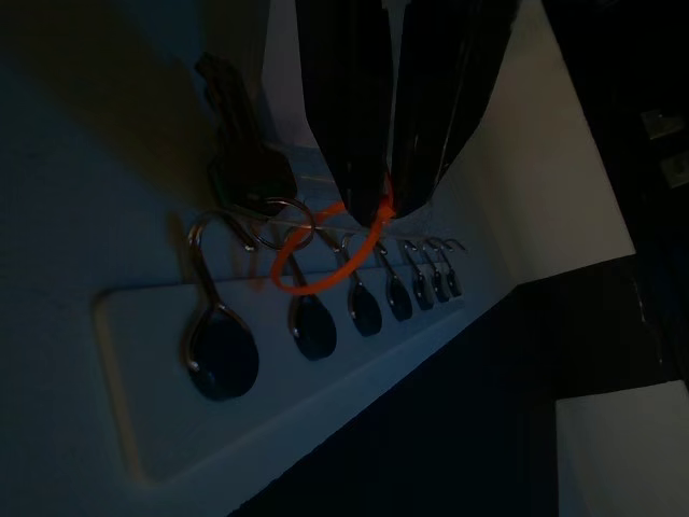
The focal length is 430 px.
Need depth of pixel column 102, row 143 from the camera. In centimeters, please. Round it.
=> 9cm
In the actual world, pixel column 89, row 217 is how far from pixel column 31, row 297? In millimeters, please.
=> 21mm
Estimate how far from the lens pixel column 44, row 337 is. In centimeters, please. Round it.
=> 7cm
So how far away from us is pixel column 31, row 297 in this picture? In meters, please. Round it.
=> 0.07m
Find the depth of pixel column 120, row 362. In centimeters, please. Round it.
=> 8cm
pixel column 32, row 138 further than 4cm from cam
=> Yes
